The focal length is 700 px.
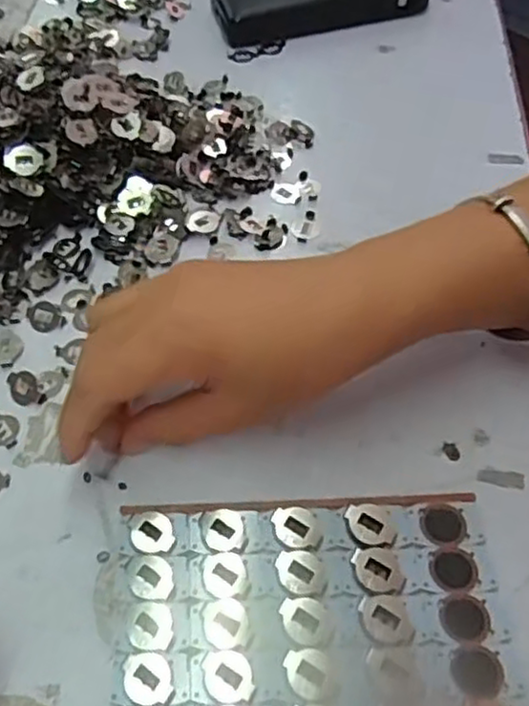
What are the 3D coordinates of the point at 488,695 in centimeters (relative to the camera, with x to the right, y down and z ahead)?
(7.8, 12.1, 26.5)

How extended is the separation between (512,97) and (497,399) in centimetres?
23.5

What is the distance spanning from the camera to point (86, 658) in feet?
0.891

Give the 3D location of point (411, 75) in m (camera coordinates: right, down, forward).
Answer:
(0.099, -0.192, 0.482)

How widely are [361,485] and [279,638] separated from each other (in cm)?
7.3

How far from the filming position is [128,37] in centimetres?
51.2

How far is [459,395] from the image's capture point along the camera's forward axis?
13.36 inches

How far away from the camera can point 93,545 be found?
0.968 feet

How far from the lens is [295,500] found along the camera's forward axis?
0.303 m

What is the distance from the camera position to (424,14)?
20.83 inches

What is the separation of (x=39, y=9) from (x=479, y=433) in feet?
1.591

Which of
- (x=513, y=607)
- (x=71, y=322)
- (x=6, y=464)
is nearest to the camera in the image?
(x=513, y=607)

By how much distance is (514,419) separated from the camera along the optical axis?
333mm

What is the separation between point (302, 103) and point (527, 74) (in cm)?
51.6

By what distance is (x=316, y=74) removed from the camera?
480 mm

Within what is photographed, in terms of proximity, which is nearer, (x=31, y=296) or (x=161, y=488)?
(x=161, y=488)

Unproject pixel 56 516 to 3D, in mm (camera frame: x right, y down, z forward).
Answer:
(-92, 71, 303)

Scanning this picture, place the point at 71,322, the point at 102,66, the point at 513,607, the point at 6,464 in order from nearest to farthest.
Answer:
the point at 513,607, the point at 6,464, the point at 71,322, the point at 102,66

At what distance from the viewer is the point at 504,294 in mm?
294

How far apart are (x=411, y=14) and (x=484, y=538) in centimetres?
40.1

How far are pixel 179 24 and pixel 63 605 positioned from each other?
433 mm

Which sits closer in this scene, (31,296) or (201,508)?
(201,508)

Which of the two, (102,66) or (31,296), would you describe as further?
(102,66)
